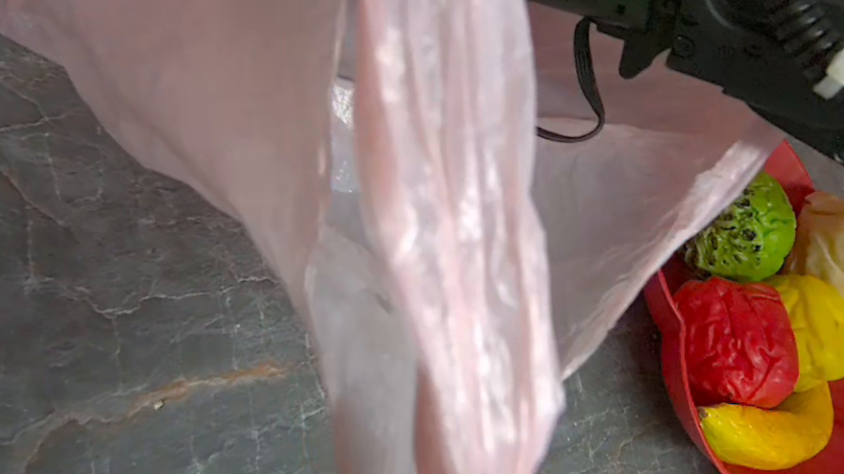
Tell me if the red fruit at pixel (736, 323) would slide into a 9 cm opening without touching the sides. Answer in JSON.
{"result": true}
